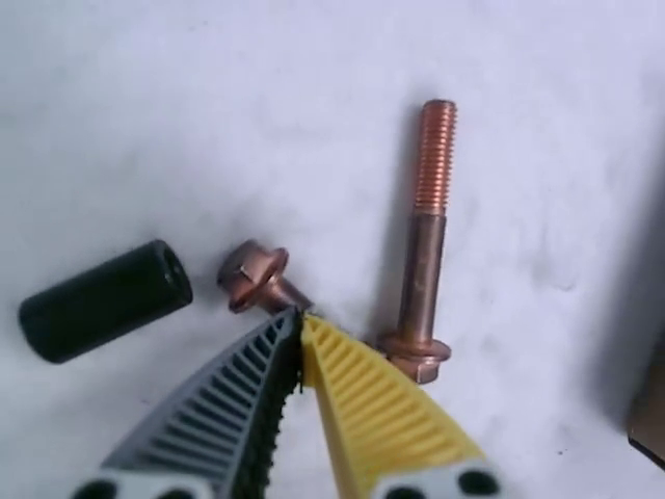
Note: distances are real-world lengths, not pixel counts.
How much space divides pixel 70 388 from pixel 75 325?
0.99 inches

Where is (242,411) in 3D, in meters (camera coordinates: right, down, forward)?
(-0.018, 0.031, 0.090)

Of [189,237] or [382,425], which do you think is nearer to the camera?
[382,425]

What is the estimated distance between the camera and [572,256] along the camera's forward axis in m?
0.144

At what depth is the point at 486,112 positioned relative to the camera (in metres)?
0.130

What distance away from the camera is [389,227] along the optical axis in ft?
0.429

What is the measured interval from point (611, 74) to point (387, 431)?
119 mm

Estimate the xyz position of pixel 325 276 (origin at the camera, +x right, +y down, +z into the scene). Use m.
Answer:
(-0.002, 0.007, 0.130)

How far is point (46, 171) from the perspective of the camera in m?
0.112

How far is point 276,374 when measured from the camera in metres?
0.103

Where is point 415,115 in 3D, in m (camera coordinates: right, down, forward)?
(0.022, -0.036, 0.126)

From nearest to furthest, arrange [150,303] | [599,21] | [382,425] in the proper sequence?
[382,425] → [150,303] → [599,21]

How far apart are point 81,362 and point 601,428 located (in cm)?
16.4

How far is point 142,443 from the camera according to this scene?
8.1cm

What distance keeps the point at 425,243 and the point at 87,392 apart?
0.098 m

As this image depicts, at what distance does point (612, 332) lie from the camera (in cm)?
15.3

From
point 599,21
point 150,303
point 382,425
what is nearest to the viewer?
point 382,425

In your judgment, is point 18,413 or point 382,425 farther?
point 18,413

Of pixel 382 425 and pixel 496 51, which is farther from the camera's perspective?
pixel 496 51

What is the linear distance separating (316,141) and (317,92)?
0.041 feet

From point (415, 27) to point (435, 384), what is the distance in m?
0.101

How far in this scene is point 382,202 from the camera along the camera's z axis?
12.9 centimetres

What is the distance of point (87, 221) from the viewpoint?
11.6 centimetres
